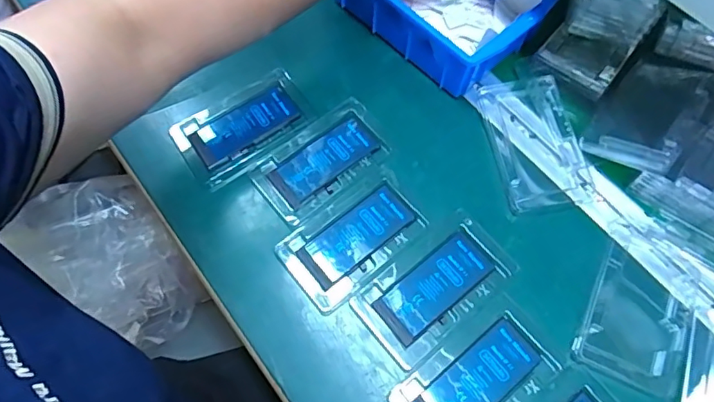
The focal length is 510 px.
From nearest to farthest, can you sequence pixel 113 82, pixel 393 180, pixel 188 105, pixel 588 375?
pixel 113 82 → pixel 588 375 → pixel 393 180 → pixel 188 105

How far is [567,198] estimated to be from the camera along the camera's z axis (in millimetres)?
441

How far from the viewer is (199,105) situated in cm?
51.0

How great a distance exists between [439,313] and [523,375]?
7.8 cm

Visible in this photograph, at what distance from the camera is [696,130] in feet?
1.419

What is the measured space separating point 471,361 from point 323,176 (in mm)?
202

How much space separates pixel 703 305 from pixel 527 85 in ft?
0.789

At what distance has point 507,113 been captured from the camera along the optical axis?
1.632 ft

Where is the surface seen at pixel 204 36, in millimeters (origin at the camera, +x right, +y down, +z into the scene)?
(-118, -127, 394)

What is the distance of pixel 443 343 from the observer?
40.0cm

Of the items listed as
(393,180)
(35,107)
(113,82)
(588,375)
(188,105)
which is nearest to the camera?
(35,107)

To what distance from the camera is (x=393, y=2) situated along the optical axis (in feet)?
1.514

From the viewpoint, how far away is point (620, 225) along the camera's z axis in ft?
1.448

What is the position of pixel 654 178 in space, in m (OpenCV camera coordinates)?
(0.252, -0.019, 0.431)

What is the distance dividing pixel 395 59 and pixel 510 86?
119 mm

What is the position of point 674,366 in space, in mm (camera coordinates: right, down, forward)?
(242, 126, 387)

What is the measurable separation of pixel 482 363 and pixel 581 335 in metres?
0.083

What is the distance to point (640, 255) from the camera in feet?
1.405

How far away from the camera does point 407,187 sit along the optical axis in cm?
45.6

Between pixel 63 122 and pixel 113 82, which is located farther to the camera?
pixel 113 82

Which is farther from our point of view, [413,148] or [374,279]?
[413,148]

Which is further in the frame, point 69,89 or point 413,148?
point 413,148

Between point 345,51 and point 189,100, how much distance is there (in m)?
0.167
